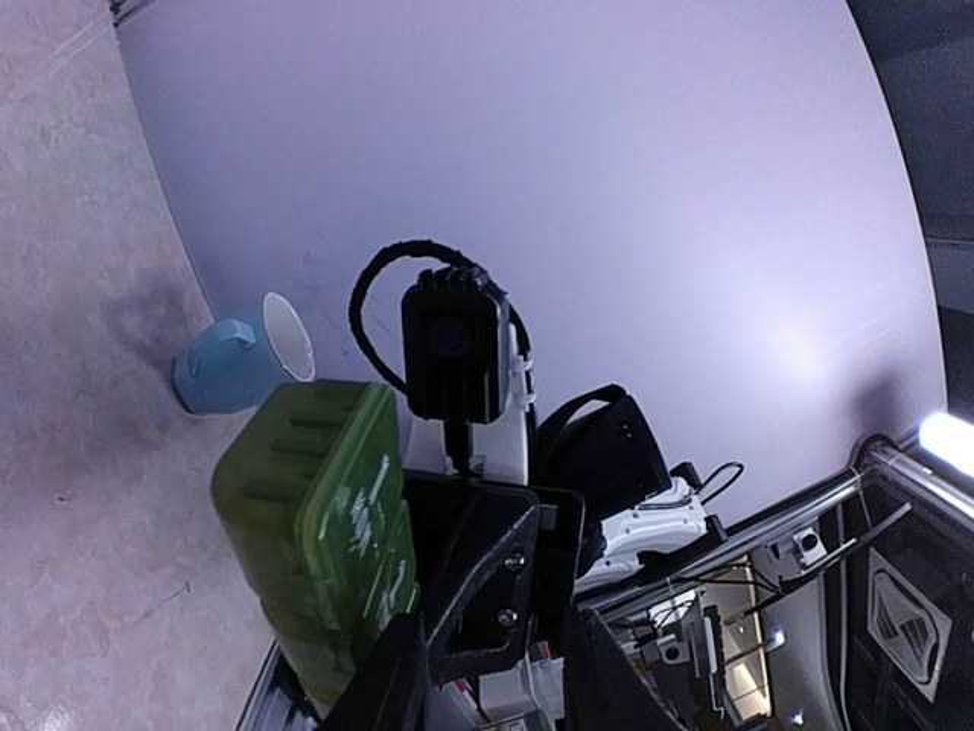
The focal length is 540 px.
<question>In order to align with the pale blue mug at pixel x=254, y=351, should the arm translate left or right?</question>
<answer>left</answer>
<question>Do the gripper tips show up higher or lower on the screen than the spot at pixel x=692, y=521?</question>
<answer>lower</answer>
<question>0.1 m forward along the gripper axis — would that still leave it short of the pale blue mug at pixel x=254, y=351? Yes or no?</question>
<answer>yes</answer>
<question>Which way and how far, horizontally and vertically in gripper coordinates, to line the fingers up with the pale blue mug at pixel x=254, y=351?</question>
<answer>0.179 m to the left, 0.072 m down</answer>
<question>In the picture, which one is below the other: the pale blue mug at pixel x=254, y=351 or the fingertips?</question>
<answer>the fingertips</answer>
